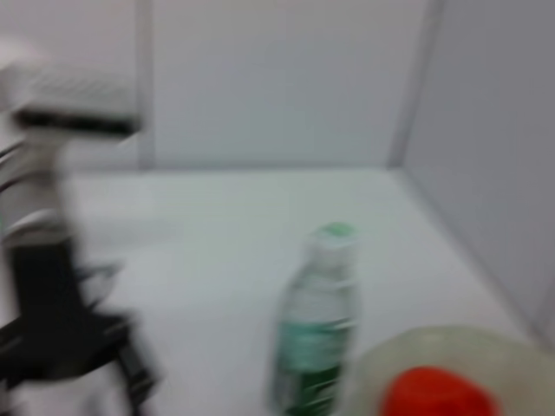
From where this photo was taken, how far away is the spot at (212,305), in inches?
23.7 in.
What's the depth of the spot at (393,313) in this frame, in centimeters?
62.4 cm.
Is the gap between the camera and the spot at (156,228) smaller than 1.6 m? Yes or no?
Yes.
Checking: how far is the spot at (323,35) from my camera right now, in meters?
0.803 m.
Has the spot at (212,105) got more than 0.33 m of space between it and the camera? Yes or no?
Yes.
